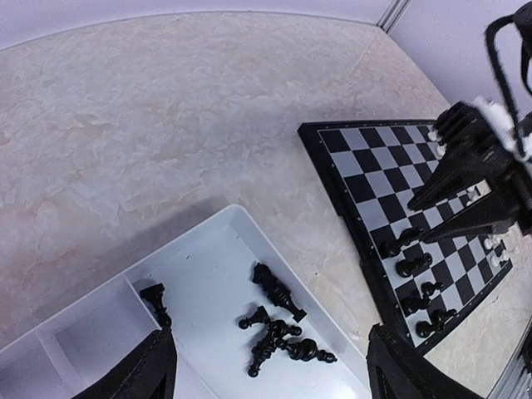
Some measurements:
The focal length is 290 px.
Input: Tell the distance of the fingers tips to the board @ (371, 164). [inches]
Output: Approximately 11.0 inches
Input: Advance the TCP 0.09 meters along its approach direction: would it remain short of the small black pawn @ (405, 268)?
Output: Yes
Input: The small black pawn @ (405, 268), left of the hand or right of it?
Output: Right
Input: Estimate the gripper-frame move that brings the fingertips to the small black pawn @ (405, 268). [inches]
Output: Right 5.3 inches, down 3.4 inches, forward 5.6 inches
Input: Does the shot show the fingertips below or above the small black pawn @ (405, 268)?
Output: Below
